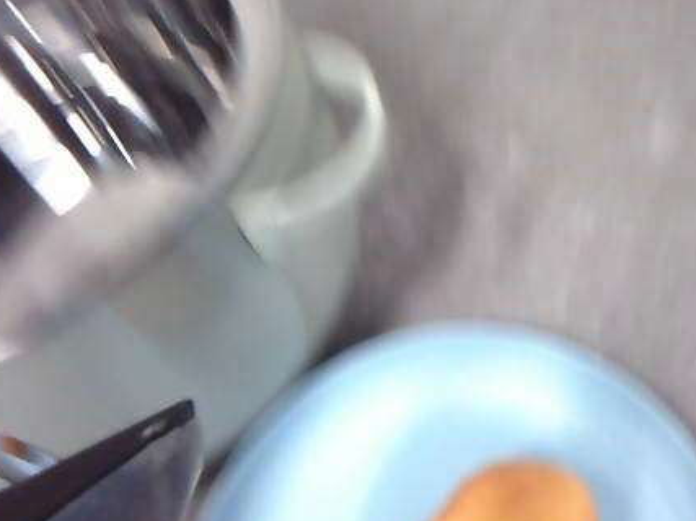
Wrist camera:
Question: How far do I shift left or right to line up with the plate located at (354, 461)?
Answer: Should be 4.4 cm left.

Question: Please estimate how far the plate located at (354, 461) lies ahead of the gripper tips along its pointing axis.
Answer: Approx. 14.5 cm.

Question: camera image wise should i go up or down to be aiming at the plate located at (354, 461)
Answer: I'd say down.

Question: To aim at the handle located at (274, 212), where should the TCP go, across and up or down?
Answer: Roughly 5.9 cm left and 0.7 cm up.

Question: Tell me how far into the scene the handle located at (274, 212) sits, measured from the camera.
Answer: It's roughly 23.7 cm from the lens.

